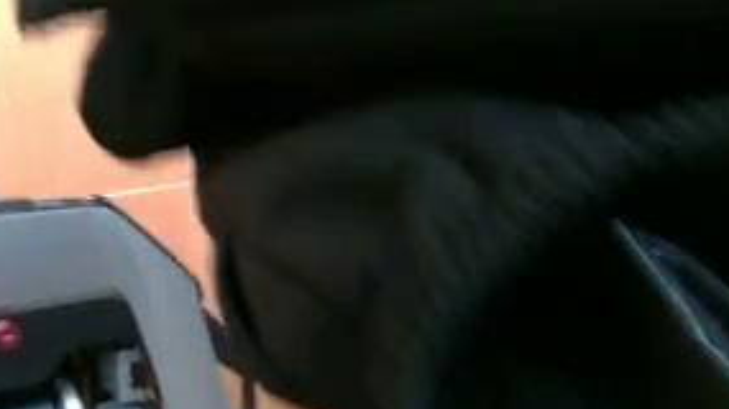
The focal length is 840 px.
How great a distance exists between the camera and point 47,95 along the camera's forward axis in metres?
1.047

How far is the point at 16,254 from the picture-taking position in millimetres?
785

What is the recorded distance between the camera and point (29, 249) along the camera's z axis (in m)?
0.793

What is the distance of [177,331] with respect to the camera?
87.6cm

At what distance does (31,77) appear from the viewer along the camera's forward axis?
1.033 meters

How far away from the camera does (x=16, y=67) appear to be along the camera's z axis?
3.348 feet
